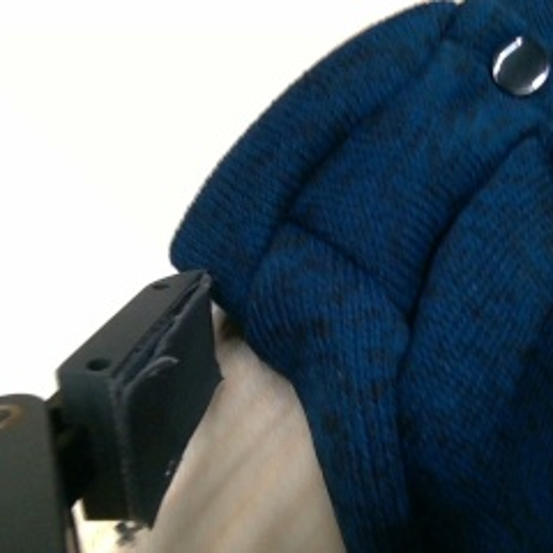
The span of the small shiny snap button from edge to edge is 0.01 m.
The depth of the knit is 0.09 m.
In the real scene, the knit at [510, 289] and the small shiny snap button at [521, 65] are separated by 0.05 m, point to point.
